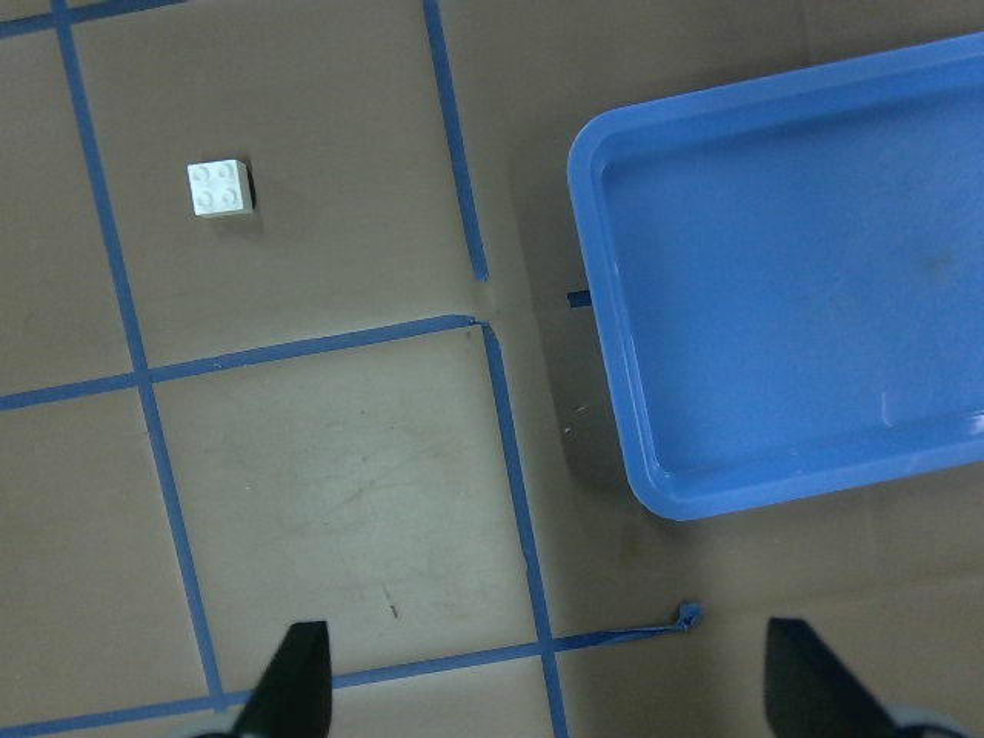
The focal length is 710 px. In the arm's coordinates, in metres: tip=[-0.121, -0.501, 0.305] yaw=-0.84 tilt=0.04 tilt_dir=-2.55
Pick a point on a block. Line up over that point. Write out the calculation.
Block: at (220, 183)
Going straight down, the gripper lands at: (517, 392)
Offset right in the picture: about -0.181 m
Offset up in the picture: about 0.133 m
Picture right, in the arm's axes = (cos(yaw), sin(yaw)) = (cos(-0.84), sin(-0.84)) = (0.667, -0.745)
Picture up, in the arm's axes = (-sin(yaw), cos(yaw)) = (0.745, 0.667)
Move = offset right * picture right + offset up * picture up = -0.181 * (0.667, -0.745) + 0.133 * (0.745, 0.667) = (-0.022, 0.224) m
Goal = tip + move = (-0.121, -0.501) + (-0.022, 0.224) = (-0.143, -0.277) m
Length of the move = sqrt((-0.022)^2 + 0.224^2) = 0.225 m
Lined up to begin with (within 0.02 m)? 0.225 >= 0.02, so no
